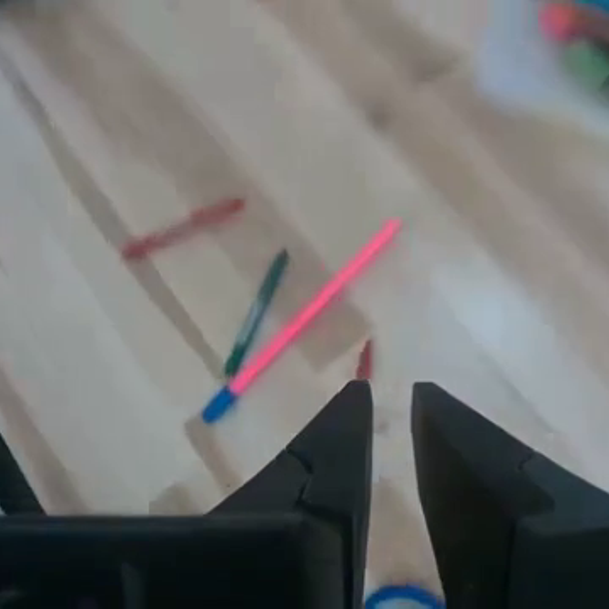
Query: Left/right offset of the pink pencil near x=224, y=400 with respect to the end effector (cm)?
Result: Left by 8.1 cm
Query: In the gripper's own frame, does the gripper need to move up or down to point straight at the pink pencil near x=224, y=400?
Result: Down
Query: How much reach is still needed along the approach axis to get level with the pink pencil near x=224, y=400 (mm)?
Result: 200 mm
